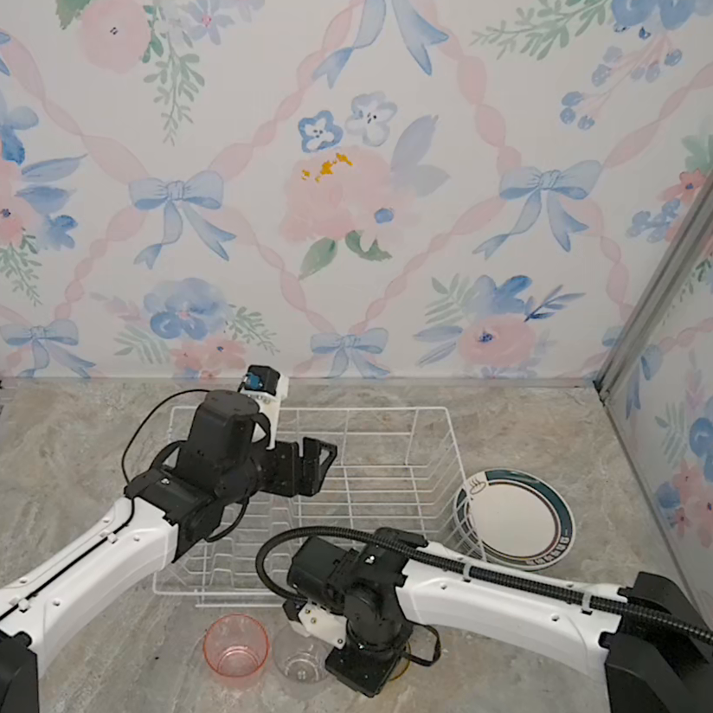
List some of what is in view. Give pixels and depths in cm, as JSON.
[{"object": "pink plastic cup", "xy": [235, 645], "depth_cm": 90.1}]
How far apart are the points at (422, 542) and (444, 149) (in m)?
0.624
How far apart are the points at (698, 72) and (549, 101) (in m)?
0.185
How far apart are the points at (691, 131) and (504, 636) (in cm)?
80.5
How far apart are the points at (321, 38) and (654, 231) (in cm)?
60.8
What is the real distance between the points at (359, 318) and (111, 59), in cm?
56.4
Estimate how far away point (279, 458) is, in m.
0.736
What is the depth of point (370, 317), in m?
1.159
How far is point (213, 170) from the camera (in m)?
0.955
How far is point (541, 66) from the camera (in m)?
0.844
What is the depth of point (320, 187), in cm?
97.0
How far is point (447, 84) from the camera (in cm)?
85.9
